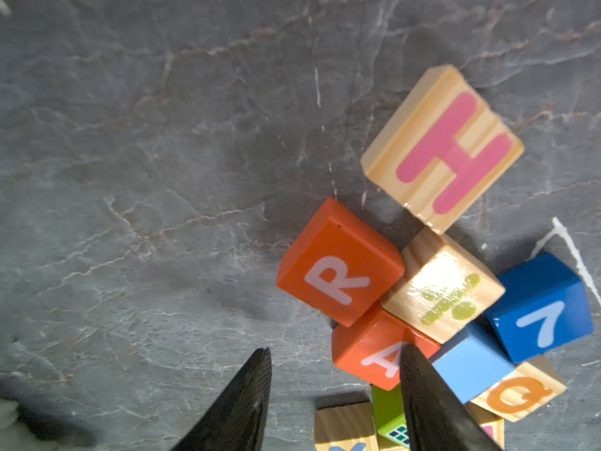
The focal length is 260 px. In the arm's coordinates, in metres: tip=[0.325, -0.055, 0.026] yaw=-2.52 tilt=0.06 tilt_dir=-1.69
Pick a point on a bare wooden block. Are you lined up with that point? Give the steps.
Bare wooden block: pixel (448, 288)
Going straight down, the gripper lands at: (336, 358)
Gap right in the image ≈ 0.036 m
Gap up in the image ≈ 0.031 m
Image right, in the arm's axes = (cos(yaw), sin(yaw)) = (cos(-2.52), sin(-2.52)) = (-0.813, -0.582)
Image up, in the arm's axes = (-sin(yaw), cos(yaw)) = (0.582, -0.813)
Move = gap right * image right + gap up * image up = 0.036 * (-0.813, -0.582) + 0.031 * (0.582, -0.813) = (-0.011, -0.046) m
New position = tip + move = (0.325, -0.055) + (-0.011, -0.046) = (0.314, -0.101) m
Distance to move = sqrt((-0.011)^2 + (-0.046)^2) = 0.047 m
Lined up (within 0.02 m)? 0.047 >= 0.02, so no
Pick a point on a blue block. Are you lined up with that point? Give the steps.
Blue block: pixel (539, 316)
Going straight down, the gripper lands at: (336, 358)
Gap right in the image ≈ 0.070 m
Gap up in the image ≈ 0.019 m
Image right, in the arm's axes = (cos(yaw), sin(yaw)) = (cos(-2.52), sin(-2.52)) = (-0.813, -0.582)
Image up, in the arm's axes = (-sin(yaw), cos(yaw)) = (0.582, -0.813)
Move = gap right * image right + gap up * image up = 0.070 * (-0.813, -0.582) + 0.019 * (0.582, -0.813) = (-0.046, -0.056) m
New position = tip + move = (0.325, -0.055) + (-0.046, -0.056) = (0.279, -0.111) m
Distance to move = sqrt((-0.046)^2 + (-0.056)^2) = 0.072 m
Lined up (within 0.02 m)? 0.072 >= 0.02, so no
